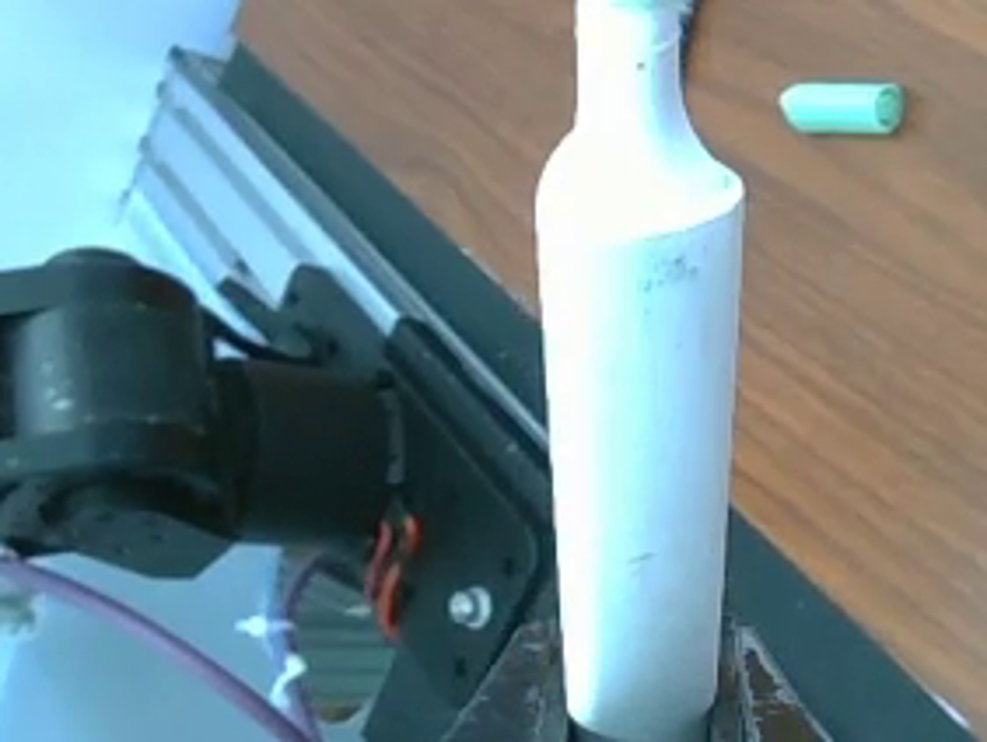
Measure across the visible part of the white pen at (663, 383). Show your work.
True span ≈ 1.3 cm
Edge pixels: (547, 383), (736, 383)
Span in the image = 736 - 547 = 189 px
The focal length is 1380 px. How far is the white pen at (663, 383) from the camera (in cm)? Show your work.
Depth = focal length × true span / span in the image = 1380 × 1.3 / 189 = 9.5 cm
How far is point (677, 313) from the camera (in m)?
0.091
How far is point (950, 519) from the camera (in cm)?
32.6
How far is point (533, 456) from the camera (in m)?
0.448
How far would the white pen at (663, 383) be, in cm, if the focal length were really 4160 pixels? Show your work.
Depth = focal length × true span / span in the image = 4160 × 1.3 / 189 = 28.6 cm
